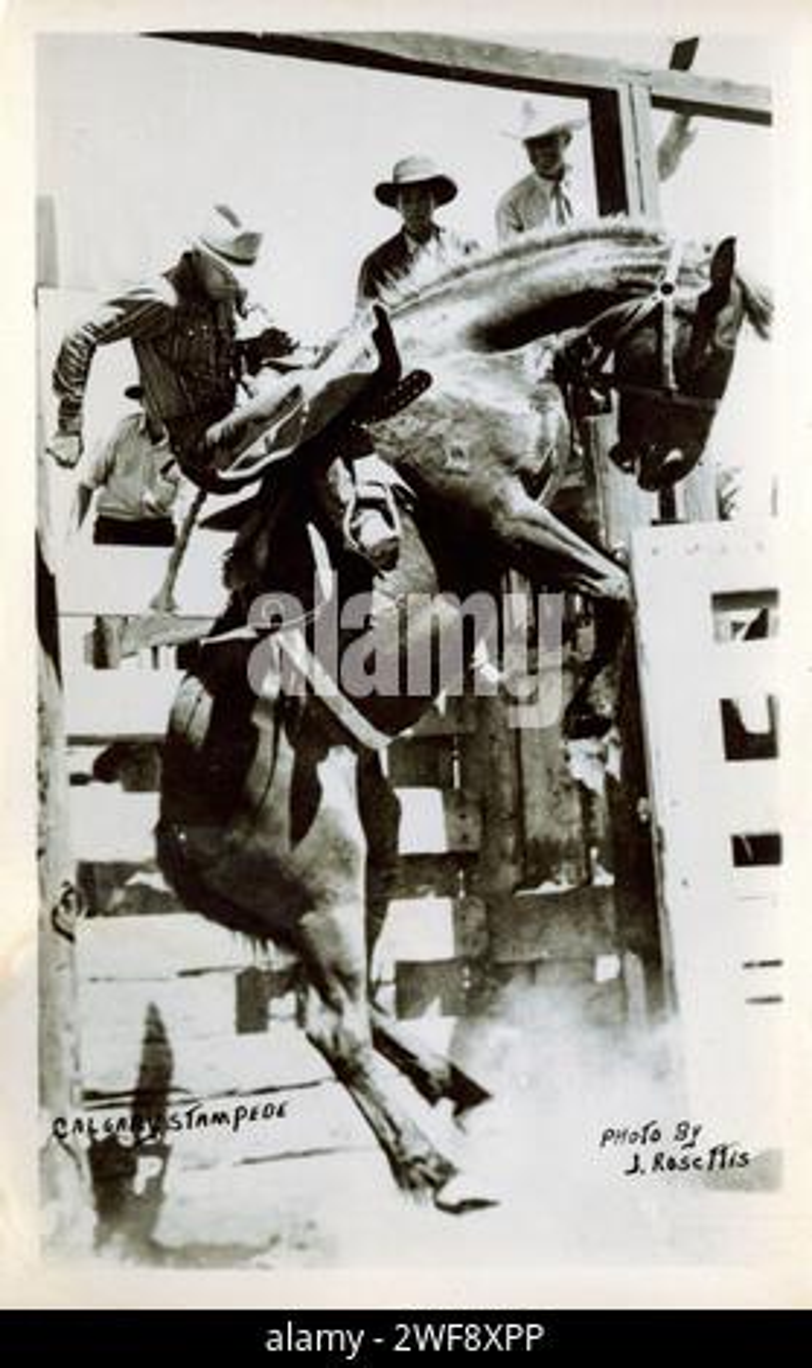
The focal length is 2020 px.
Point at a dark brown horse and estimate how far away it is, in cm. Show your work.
Pixel: (464, 531)
Edge pixels: (263, 932), (595, 225)
Span in the image = √((595 − 263)² + (932 − 225)²) = 781 px
Real span ≈ 186.3 cm
Distance from the camera = focal length × real span ÷ span in the image = 2020 × 186.3 ÷ 781 = 481.9 cm
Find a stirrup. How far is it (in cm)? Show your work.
Pixel: (373, 525)
Edge pixels: (371, 487), (379, 569)
Span in the image = √((379 − 371)² + (569 − 487)²) = 82 px
Real span ≈ 19.6 cm
Distance from the camera = focal length × real span ÷ span in the image = 2020 × 19.6 ÷ 82 = 482.8 cm
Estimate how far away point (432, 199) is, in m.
4.87
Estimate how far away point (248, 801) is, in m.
4.78
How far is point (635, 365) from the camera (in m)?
4.91
